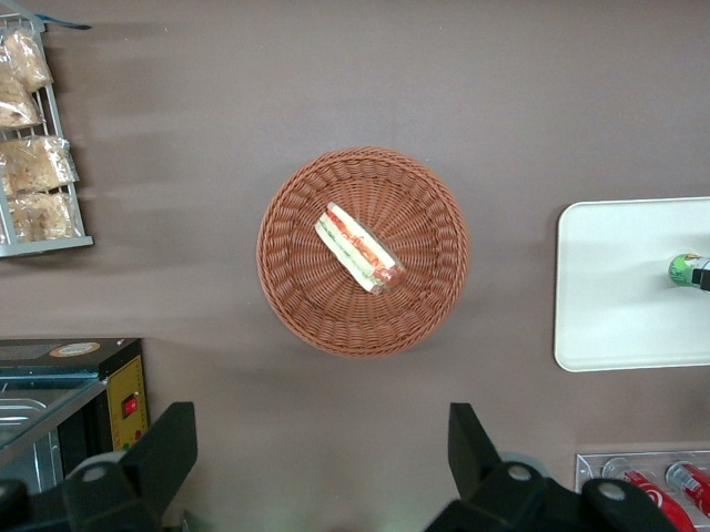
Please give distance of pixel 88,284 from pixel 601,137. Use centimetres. about 76.5 cm
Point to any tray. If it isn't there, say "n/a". 620,288
